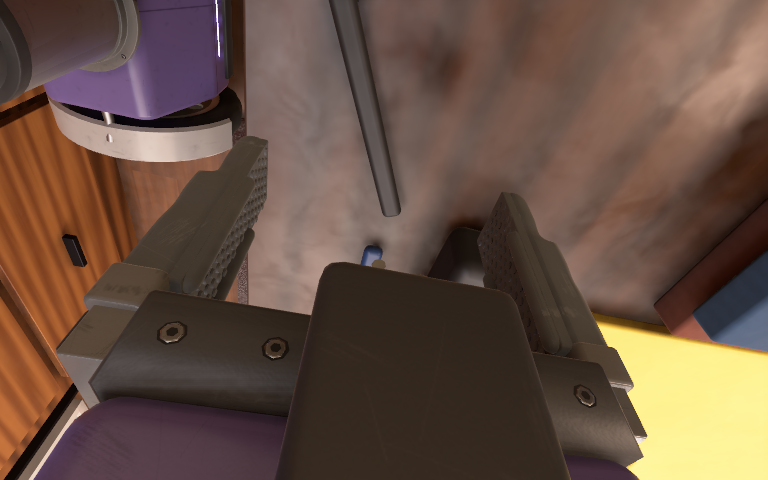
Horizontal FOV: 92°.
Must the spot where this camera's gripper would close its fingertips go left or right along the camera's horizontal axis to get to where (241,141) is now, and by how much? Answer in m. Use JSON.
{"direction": "left", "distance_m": 0.051}

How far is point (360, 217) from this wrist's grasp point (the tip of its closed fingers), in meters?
0.12

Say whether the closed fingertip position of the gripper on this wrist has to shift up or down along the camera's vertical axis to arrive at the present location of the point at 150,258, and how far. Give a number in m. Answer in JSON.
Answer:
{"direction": "down", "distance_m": 0.024}

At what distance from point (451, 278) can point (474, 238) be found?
0.114ft

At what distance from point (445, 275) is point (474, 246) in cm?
2.8

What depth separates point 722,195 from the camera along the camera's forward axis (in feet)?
0.84

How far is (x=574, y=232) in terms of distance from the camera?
0.918ft

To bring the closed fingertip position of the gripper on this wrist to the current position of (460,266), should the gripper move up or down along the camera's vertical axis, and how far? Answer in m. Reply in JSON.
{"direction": "down", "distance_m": 0.037}

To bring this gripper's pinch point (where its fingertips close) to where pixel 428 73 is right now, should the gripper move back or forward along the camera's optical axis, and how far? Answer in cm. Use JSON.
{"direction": "forward", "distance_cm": 5.3}

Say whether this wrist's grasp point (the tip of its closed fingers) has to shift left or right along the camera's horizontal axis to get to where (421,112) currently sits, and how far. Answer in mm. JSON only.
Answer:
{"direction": "right", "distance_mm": 23}

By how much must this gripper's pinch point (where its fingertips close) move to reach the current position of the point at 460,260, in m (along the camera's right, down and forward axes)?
(0.051, 0.033, 0.090)

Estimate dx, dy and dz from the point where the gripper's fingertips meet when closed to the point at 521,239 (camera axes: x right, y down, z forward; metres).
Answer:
(0.049, 0.019, -0.027)

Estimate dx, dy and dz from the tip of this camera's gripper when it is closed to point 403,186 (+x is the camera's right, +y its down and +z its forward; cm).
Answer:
(1.4, -1.8, 10.2)

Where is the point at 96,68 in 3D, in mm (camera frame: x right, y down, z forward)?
(-450, -268, 583)

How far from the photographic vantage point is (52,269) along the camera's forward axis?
909 mm

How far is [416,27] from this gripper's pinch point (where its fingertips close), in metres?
0.10

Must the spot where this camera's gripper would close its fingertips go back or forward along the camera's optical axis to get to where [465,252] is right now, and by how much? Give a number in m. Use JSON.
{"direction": "forward", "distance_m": 0.093}

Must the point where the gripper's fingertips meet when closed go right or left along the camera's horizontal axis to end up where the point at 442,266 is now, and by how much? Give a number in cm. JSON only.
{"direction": "right", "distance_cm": 4.3}

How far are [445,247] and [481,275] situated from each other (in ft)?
0.13

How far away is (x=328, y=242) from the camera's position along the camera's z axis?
29.4 centimetres
